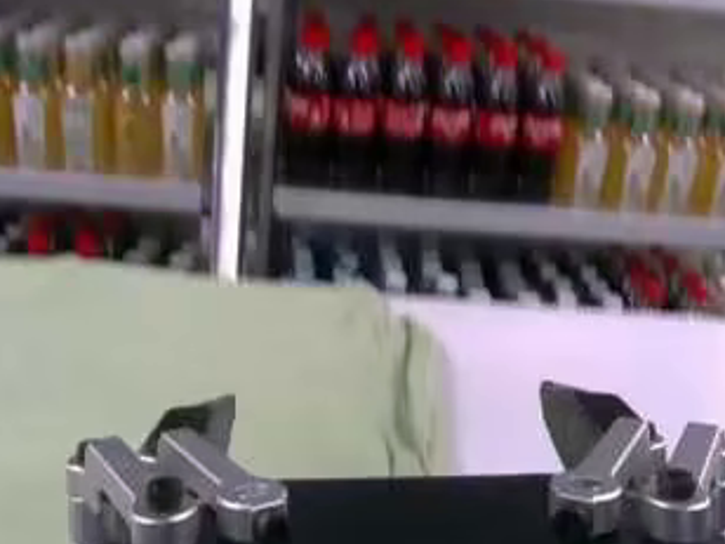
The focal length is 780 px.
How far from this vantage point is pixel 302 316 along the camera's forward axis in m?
0.450

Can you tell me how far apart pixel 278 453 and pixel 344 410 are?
4.3cm

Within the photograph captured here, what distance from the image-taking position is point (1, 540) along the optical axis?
0.965ft

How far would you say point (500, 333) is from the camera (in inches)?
17.81

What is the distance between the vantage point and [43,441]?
13.55 inches

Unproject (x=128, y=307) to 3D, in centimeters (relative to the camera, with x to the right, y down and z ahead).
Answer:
(-13.2, 2.0, 44.4)

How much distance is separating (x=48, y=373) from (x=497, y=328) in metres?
0.243

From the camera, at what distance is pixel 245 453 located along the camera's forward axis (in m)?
0.348

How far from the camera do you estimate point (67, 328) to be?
42.0 centimetres

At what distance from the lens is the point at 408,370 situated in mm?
411

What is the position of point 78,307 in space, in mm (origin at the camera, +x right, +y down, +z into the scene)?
(-158, 19, 439)

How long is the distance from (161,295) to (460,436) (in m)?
0.196

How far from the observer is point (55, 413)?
0.360 m

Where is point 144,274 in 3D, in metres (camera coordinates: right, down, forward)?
(-0.132, 0.001, 0.478)

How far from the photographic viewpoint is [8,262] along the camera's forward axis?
475 mm
